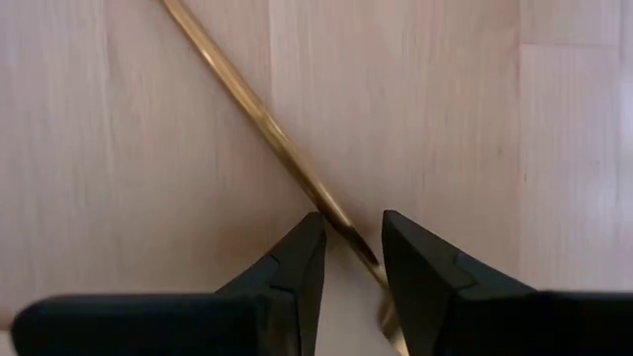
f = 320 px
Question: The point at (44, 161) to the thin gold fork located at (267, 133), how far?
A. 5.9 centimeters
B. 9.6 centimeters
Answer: A. 5.9 centimeters

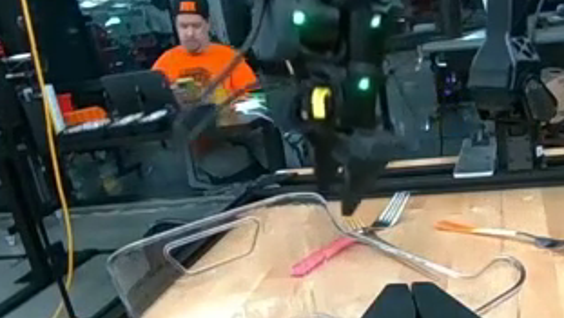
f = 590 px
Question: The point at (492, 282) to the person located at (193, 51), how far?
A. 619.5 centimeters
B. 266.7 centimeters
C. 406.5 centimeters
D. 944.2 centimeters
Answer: B. 266.7 centimeters

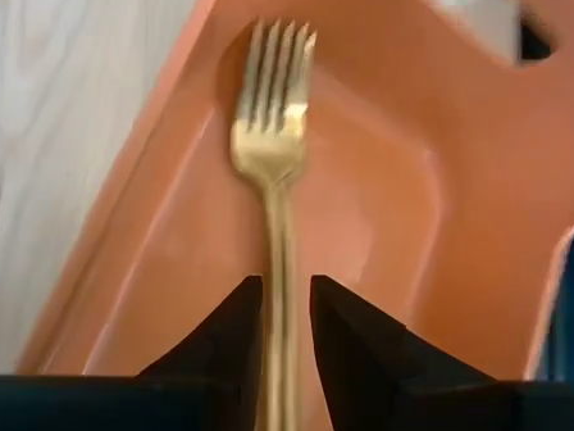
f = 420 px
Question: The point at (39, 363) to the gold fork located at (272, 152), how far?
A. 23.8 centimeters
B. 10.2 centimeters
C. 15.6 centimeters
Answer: B. 10.2 centimeters

